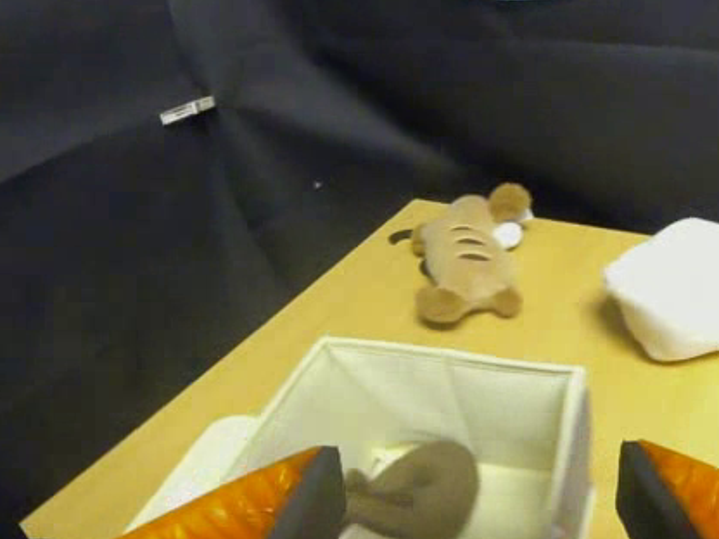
Please tell me whether the point at (595, 173) or the point at (248, 66) is farther from the camera.

the point at (248, 66)

What distance is the point at (498, 82) from the camera at?

about 73.3 cm

Distance of the point at (446, 223) from the lens?

about 72.3 cm

Give me the range from the camera to the point at (225, 273).

about 109.2 cm

Estimate how far from the lens the point at (311, 227) is.

about 113.8 cm

